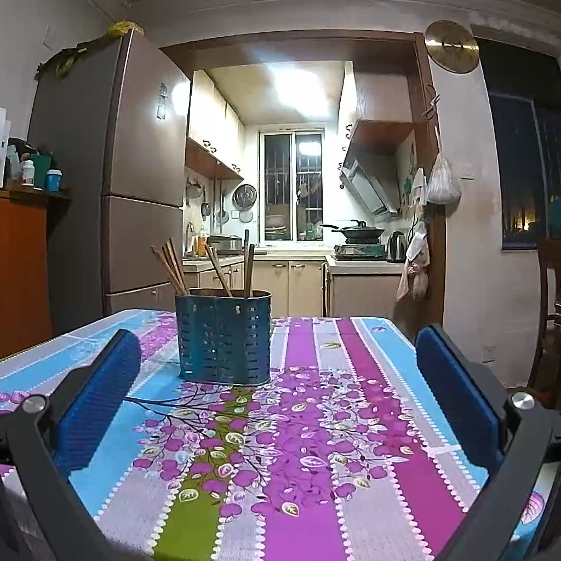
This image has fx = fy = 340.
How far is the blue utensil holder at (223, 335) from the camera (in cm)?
52.1
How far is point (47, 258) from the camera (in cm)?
113.8
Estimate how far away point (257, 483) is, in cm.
25.3
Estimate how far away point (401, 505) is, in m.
0.20
